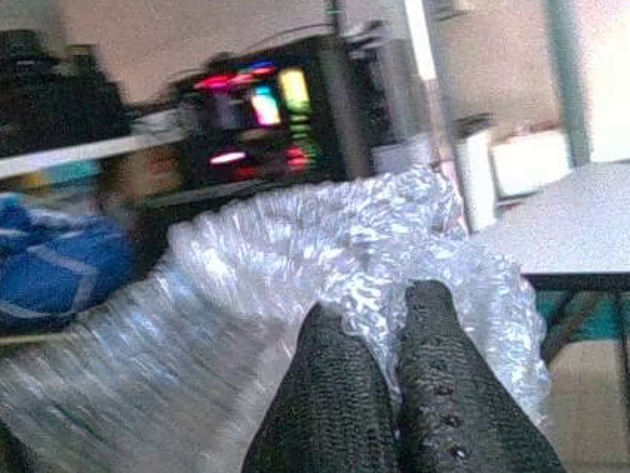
State how much farther from the camera point (5, 313) is than point (220, 466). Use a full sentence. Answer: The front-to-back separation from point (220, 466) back to point (5, 313) is 91.8 centimetres.
Tell me the distance between the camera and point (212, 374). Use a full sentence. Answer: Point (212, 374) appears at a camera distance of 11.3 centimetres.
How far is point (83, 361) from me, looking through this camera? Use a full sentence. Answer: The z-distance from the camera to point (83, 361) is 12.9 centimetres.
In this picture, how far from the camera is point (365, 407)? Use a full sentence. Answer: From the viewpoint of this photo, point (365, 407) is 6.4 centimetres away.
Guess how far point (353, 356) is from the lens. Use a full sentence. Answer: The distance from the camera to point (353, 356) is 7.1 centimetres.
10 centimetres — is point (524, 442) closer than that to the camera? Reply YES or NO. Answer: YES
